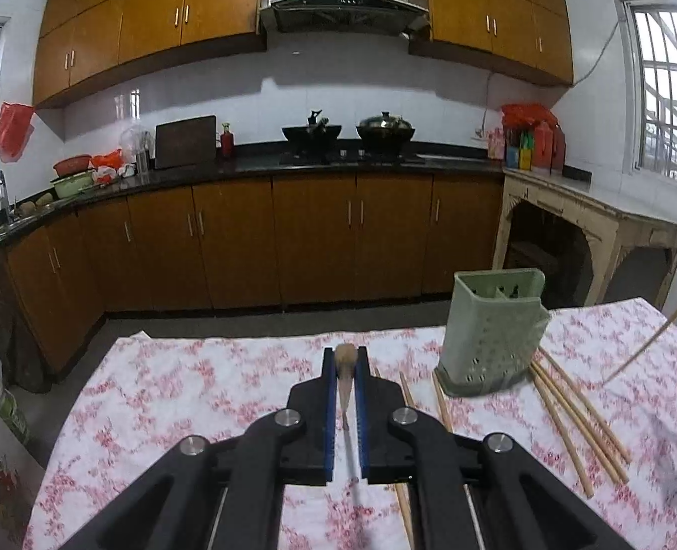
Query: Depth reading at the point at x=412, y=93 in cm?
Result: 169
Query: camera to the point at x=368, y=54 distance pls
(Unit: cm)
Result: 156
Query: Estimate the true distance between the point at x=149, y=150 and the point at x=223, y=309. (Unit: cm)
Result: 117
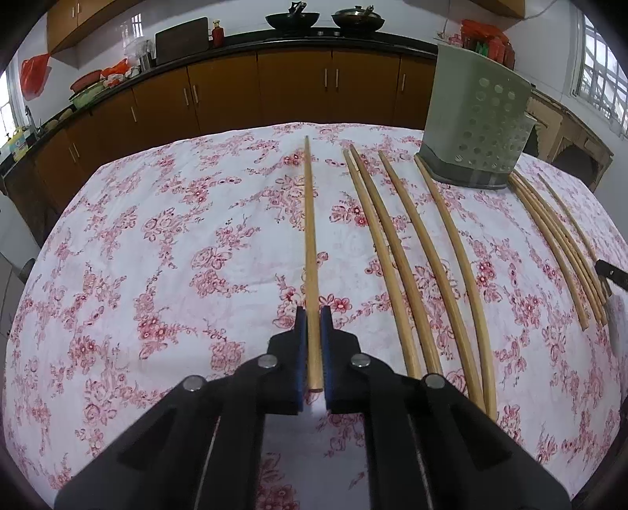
Query: Depth reading at the point at x=274, y=449 in cm?
Result: 9
Query: camera to the point at x=267, y=196 distance pls
(Unit: cm)
Result: 20
Query: Estimate the true distance between the point at x=134, y=219 and the point at x=274, y=449. (Unit: cm)
Result: 22
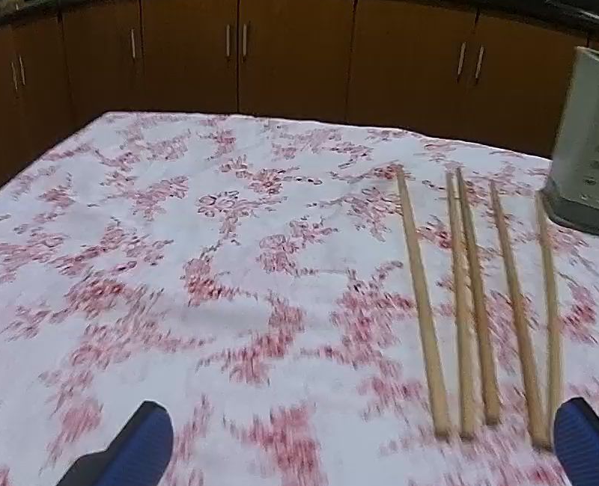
Query: Depth reading at the point at x=505, y=398 in cm?
Result: 20
Query: camera to the point at x=517, y=449 distance pls
(Unit: cm)
Result: 18
Query: Estimate the true distance between the point at x=502, y=61 and the point at x=406, y=83. (Unit: cm)
Result: 32
